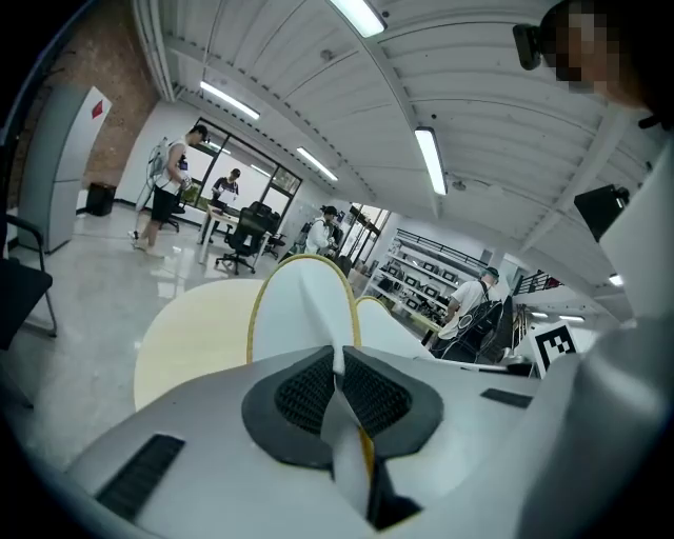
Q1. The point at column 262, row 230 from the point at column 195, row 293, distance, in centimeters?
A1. approx. 208.7 cm

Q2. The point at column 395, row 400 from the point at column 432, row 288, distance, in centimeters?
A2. approx. 333.3 cm

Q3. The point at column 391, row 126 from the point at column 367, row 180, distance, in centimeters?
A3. approx. 208.1 cm

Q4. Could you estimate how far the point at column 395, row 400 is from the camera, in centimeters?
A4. approx. 7.2 cm

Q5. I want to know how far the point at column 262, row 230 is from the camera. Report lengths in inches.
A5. approx. 89.2 in

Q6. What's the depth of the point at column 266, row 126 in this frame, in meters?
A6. approx. 2.816 m

